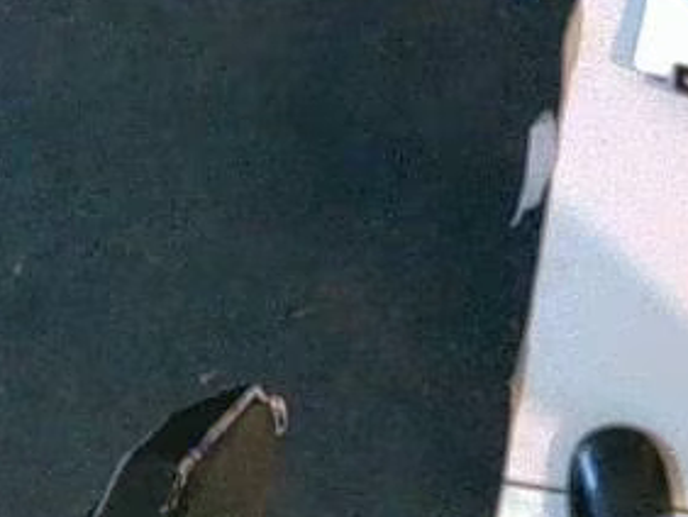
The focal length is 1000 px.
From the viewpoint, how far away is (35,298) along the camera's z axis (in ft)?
2.386

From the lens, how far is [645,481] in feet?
1.977

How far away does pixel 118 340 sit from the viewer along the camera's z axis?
2.328 feet

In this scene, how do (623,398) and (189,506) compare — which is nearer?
(189,506)

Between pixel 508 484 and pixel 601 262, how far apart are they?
0.160 metres

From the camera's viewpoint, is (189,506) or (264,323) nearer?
(189,506)

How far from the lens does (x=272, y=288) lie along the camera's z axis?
0.688 meters

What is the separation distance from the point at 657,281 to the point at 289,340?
25.0 cm

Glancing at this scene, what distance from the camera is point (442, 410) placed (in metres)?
0.659

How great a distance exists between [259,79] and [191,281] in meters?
0.146

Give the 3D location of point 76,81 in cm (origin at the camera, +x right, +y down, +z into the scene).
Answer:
(-18.3, -12.3, 73.5)

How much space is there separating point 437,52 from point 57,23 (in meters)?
0.271

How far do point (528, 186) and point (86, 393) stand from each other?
0.332m

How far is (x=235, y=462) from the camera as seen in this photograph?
0.097 meters

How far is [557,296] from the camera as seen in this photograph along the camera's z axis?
2.131ft

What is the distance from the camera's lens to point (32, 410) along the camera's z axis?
0.720 metres

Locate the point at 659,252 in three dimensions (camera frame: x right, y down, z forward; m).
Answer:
(0.210, -0.005, 0.643)

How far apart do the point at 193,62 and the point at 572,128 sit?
265 mm

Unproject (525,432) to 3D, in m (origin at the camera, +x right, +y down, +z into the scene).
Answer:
(0.120, 0.115, 0.645)

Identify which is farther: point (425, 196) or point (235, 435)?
point (425, 196)

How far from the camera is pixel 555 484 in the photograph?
0.640 m
